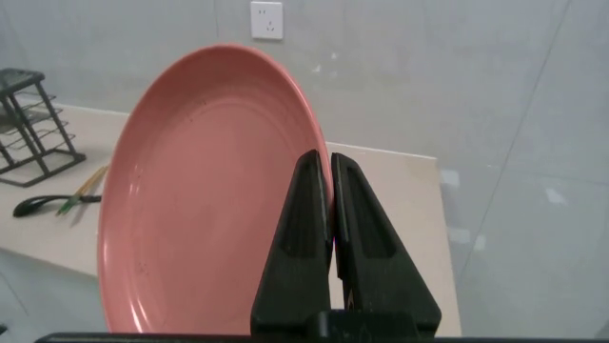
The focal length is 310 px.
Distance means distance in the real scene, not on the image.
d(the point at x=28, y=194, the point at x=22, y=28)	722 mm
farther one between the point at x=217, y=22 and the point at x=428, y=265	the point at x=217, y=22
nearer the camera, the point at x=22, y=28 or the point at x=28, y=194	the point at x=28, y=194
